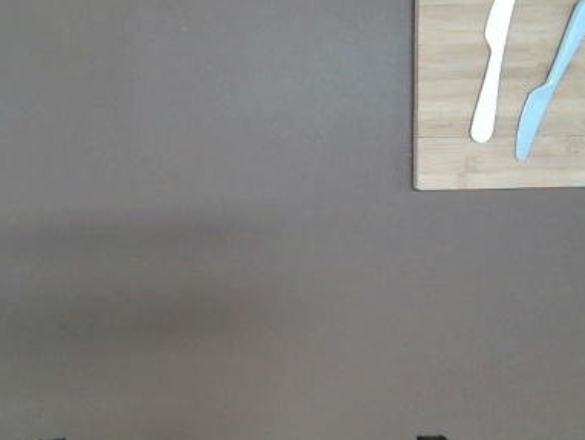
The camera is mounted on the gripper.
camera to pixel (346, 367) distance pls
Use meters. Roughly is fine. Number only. 0.67
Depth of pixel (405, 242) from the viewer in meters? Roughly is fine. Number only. 0.65
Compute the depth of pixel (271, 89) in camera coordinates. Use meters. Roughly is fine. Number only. 0.62
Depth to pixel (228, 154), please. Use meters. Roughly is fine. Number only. 0.63
